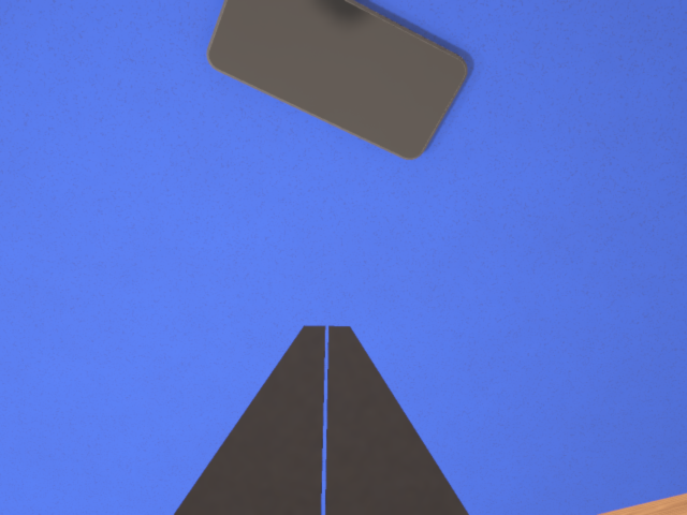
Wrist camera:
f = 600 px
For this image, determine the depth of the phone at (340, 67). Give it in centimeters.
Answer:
39.0 centimeters
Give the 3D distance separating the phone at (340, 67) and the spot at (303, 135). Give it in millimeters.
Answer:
56 millimeters
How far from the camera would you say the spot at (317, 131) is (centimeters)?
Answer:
42.0 centimeters
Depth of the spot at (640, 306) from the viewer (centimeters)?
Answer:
48.8 centimeters
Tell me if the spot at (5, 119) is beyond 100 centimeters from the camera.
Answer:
No
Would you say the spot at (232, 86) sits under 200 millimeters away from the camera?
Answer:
No
